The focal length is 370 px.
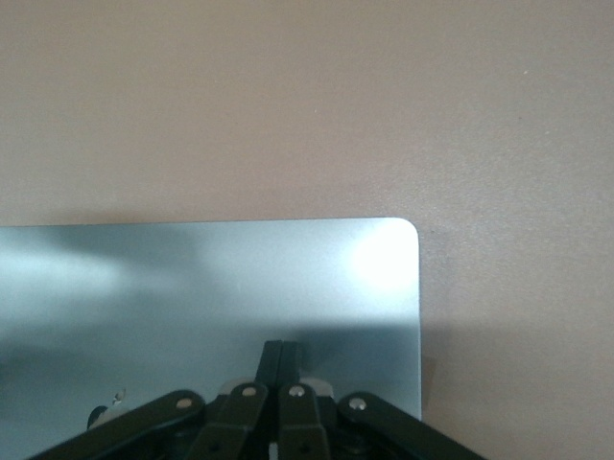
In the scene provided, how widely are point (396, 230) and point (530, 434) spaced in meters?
0.10

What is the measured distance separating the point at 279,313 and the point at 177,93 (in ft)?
0.48

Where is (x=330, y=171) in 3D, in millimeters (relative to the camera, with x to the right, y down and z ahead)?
(11, -31, 190)

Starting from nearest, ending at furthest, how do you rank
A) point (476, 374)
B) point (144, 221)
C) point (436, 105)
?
point (476, 374), point (436, 105), point (144, 221)

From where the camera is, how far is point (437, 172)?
0.578ft

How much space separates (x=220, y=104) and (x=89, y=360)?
0.16 meters

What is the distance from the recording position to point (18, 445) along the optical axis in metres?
0.21

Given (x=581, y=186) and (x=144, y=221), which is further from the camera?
(x=144, y=221)

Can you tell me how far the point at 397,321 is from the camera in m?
0.16

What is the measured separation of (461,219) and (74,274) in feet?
0.69

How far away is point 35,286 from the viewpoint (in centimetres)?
21.9

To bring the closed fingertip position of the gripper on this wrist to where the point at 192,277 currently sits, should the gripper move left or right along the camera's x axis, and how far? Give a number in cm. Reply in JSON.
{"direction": "left", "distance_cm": 4.9}

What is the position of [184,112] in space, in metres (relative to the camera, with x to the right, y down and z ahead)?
(-0.074, -0.070, 0.218)

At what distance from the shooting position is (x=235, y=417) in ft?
0.34

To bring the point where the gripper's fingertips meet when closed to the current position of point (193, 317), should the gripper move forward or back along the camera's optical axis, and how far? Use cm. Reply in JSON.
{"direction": "forward", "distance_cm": 2.4}

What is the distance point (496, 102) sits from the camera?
0.572 feet

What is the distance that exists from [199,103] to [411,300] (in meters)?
0.16

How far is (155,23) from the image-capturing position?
0.768ft

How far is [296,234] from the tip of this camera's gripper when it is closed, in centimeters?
6.0

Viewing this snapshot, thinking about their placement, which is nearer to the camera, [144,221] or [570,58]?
[570,58]

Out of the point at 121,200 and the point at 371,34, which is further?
the point at 121,200

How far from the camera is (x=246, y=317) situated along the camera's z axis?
0.591ft

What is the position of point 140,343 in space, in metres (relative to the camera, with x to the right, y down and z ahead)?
(-0.089, 0.059, 0.194)

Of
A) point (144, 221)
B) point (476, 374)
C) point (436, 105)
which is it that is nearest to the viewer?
point (476, 374)

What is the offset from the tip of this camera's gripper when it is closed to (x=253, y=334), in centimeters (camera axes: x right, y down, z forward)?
(-1.6, -1.0, 1.4)

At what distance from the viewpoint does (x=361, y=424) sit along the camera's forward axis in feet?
0.33

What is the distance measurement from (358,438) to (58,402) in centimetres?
18.5
